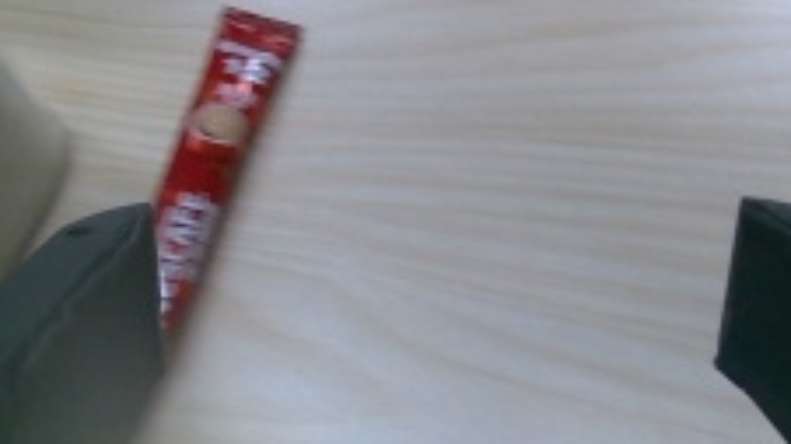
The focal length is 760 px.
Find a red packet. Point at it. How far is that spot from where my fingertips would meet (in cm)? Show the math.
Where the fingertips would meet: at (432, 257), depth ≈ 11.2 cm
Red packet: at (253, 47), depth ≈ 24.9 cm
Forward = object depth - fingertip depth = 24.9 - 11.2 = 13.7 cm
Right of the fingertips ≈ -4.7 cm
Down from the fingertips ≈ -5.9 cm
Total distance = √(forward² + right² + down²) = √(13.7² + (-4.7)² + (-5.9)²) = 15.6 cm
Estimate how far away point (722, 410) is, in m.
0.163
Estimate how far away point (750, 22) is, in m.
0.222
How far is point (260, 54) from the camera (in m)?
0.247
